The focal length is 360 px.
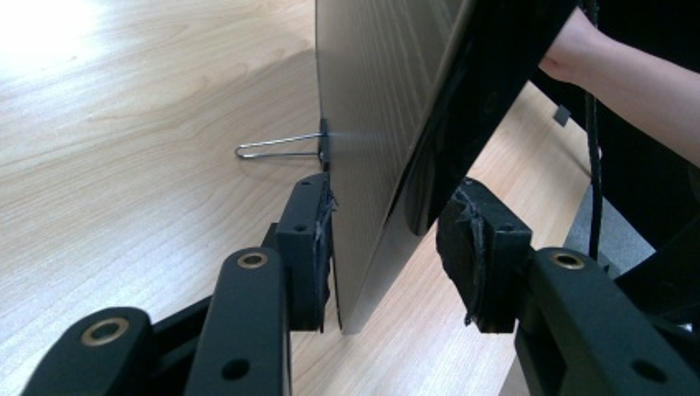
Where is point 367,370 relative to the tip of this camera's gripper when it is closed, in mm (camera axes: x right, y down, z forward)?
(2, 117, 134)

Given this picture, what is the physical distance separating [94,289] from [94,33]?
0.705ft

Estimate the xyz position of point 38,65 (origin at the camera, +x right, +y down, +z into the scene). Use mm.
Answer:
(-227, -97, 260)

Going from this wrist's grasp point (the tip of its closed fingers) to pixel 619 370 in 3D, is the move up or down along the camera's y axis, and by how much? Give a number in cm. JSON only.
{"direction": "down", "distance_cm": 2.2}

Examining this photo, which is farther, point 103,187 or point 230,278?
point 103,187

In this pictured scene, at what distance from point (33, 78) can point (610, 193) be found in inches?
62.07

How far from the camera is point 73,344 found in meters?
0.054

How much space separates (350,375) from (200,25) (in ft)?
1.094

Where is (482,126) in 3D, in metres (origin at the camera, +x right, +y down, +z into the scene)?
(0.022, -0.012, 0.060)

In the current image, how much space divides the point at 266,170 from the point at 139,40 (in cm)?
16.0

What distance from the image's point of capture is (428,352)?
0.270 metres

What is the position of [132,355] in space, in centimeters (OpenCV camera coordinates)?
(-3.3, 2.4, 5.4)

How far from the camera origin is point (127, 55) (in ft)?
0.960

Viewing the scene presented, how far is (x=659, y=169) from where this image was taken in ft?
3.785

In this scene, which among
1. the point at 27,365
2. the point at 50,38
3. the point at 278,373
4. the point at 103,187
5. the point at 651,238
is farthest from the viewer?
the point at 651,238

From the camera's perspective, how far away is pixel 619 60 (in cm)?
37.5

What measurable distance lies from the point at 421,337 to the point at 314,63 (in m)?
0.283

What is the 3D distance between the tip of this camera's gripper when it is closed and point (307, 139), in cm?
22.2

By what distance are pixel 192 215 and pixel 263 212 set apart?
50 mm

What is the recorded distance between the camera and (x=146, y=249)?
0.747 feet

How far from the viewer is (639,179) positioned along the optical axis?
1.209 meters

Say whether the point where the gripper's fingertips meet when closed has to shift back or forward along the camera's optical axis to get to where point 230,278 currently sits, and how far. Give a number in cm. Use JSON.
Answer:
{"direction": "back", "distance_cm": 4.3}

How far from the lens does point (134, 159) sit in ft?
0.831

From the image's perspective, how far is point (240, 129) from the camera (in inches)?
11.79

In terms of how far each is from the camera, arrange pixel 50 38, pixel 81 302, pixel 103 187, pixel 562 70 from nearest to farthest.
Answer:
pixel 81 302
pixel 103 187
pixel 50 38
pixel 562 70

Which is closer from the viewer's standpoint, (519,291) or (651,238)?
(519,291)
